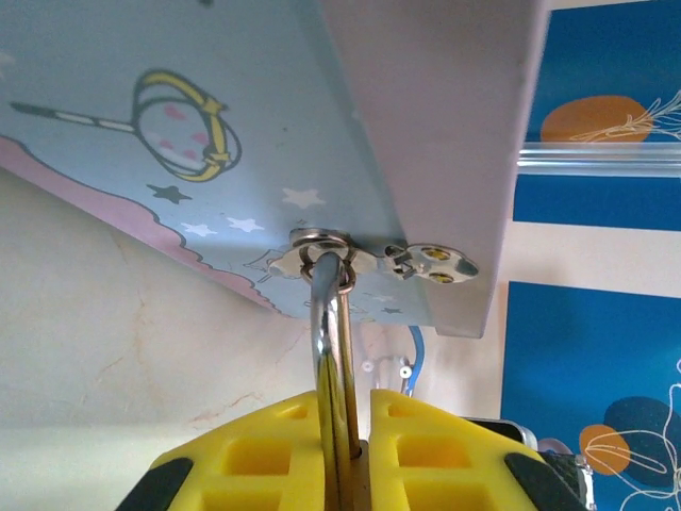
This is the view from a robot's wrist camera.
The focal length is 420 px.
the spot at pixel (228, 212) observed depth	73mm
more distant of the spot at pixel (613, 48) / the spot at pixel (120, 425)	The spot at pixel (613, 48)
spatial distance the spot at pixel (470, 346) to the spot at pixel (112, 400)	629mm
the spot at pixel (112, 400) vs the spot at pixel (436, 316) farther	The spot at pixel (436, 316)
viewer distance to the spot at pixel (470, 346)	659mm
